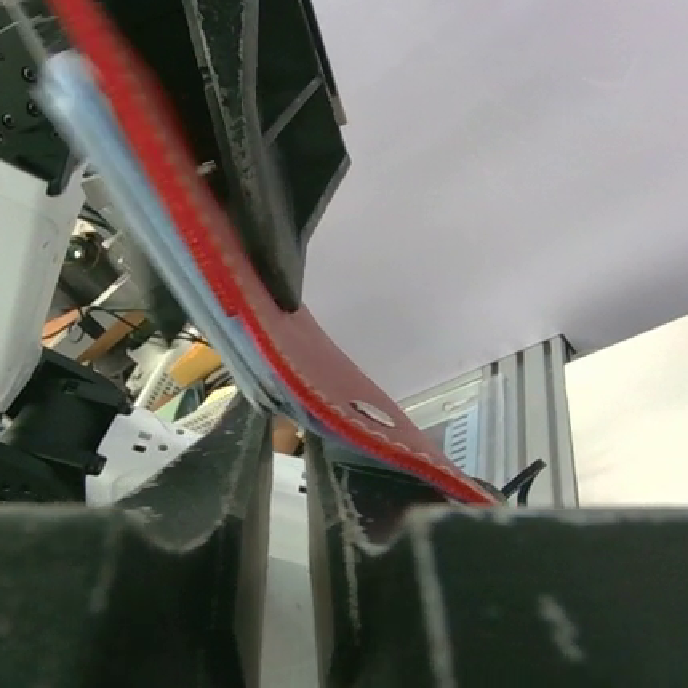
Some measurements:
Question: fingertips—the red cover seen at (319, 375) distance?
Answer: The straight-line distance between the gripper tips and the red cover is 2.8cm.

